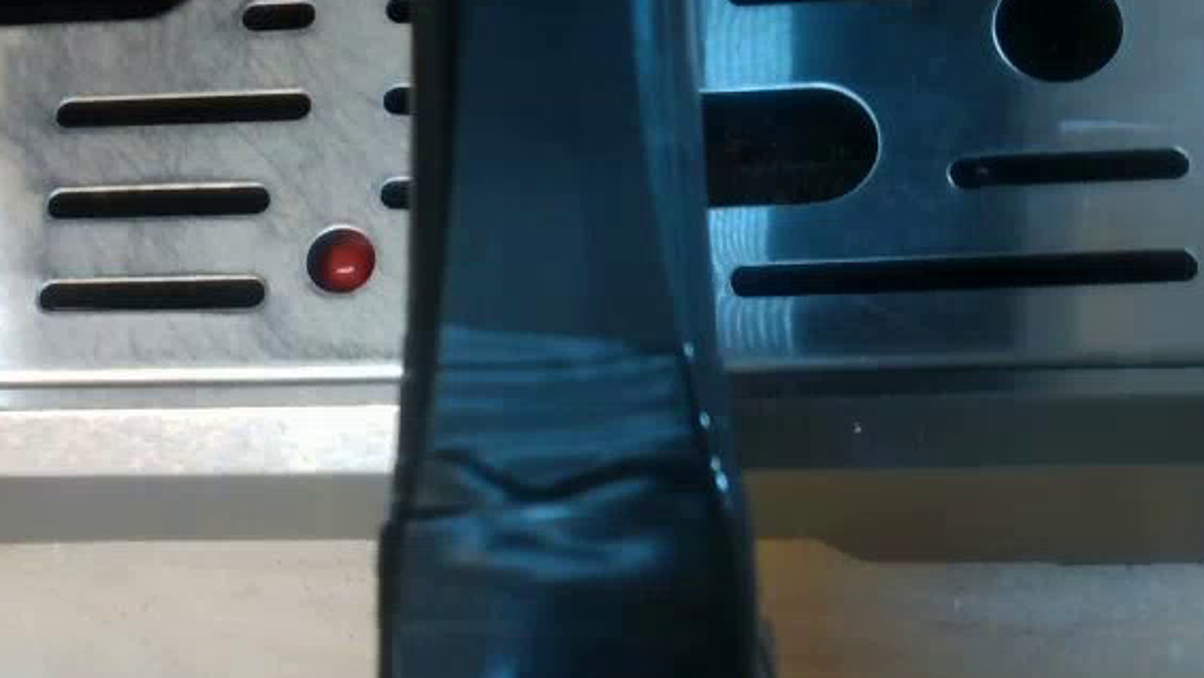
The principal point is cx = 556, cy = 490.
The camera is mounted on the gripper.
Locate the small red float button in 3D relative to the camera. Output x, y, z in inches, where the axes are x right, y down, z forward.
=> [-1.3, -1.4, 8.1]
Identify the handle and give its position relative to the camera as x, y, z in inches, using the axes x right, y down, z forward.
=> [0.0, -0.3, 3.6]
